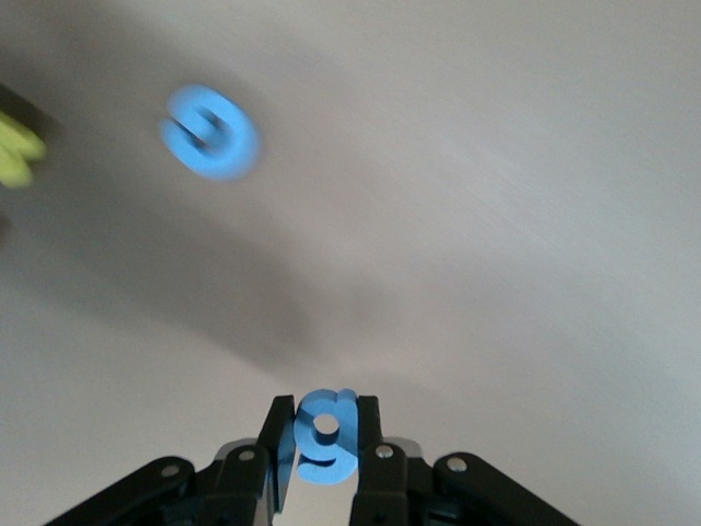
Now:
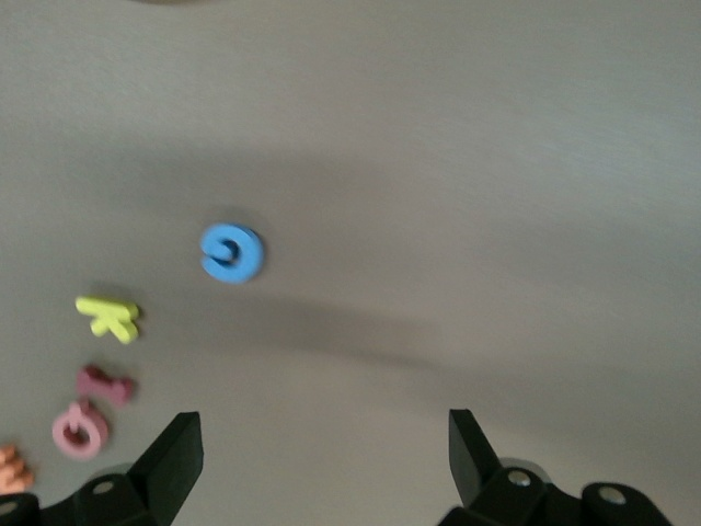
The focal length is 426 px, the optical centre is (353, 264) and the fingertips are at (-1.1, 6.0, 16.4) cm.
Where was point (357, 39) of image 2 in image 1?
out of view
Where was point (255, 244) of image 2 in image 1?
[250, 139]
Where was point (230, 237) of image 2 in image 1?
[217, 113]
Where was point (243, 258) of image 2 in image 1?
[225, 148]
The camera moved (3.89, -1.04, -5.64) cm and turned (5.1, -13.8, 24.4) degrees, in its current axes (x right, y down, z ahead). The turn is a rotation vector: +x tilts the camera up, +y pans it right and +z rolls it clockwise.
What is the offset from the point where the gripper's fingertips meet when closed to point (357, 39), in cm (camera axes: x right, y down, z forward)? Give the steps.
Match in image 1: out of view, so can't triangulate
Estimated depth ≈ 20.6 cm
Right of the camera = (x − centre x) × depth ÷ focal length = (357 − 353) × 20.6 ÷ 426 = 0.2 cm
Down from the camera = (y − centre y) × depth ÷ focal length = (39 − 264) × 20.6 ÷ 426 = -10.9 cm
From the fingertips = (right, down, depth) − fingertips = (0.2, -10.9, 20.6) − (-1.1, 6.0, 16.4) = (1.3, -16.9, 4.2) cm
Between the fingers? no
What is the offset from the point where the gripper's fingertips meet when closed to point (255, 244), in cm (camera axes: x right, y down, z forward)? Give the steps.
Match in image 1: (250, 139)
Lens distortion: small
With the camera's turn undone = (250, 139) rotated by (-5.1, 13.8, -24.4) degrees = (321, 212)
Parallax in x = 321 − 255 = 66 px
Pixels from centre = 321 − 353 = -32 px
Depth = (focal length × move right − pixels from centre × move ahead) ÷ parallax = (426 × 3.89 − (-32) × (-5.64)) ÷ 66 = (1657.14 − 180.48) ÷ 66 = 1476.66 ÷ 66 = 22.4 cm
Right of the camera = (x − centre x) × depth ÷ focal length = (255 − 353) × 22.4 ÷ 426 = -5.2 cm
Down from the camera = (y − centre y) × depth ÷ focal length = (244 − 264) × 22.4 ÷ 426 = -1.1 cm
From the fingertips = (right, down, depth) − fingertips = (-5.2, -1.1, 22.4) − (-1.1, 6.0, 16.4) = (-4.1, -7.1, 6.0) cm
Between the fingers? no
